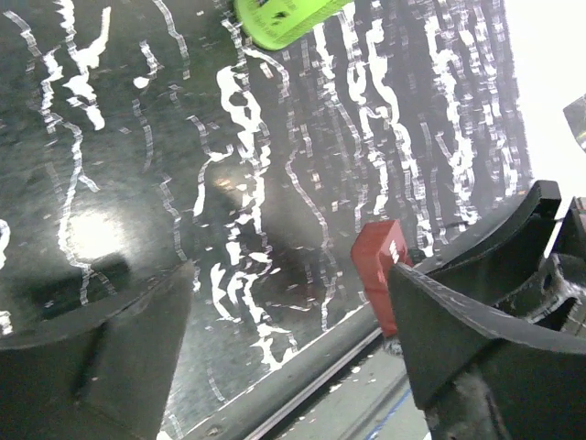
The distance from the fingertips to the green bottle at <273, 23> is 16.4 centimeters.
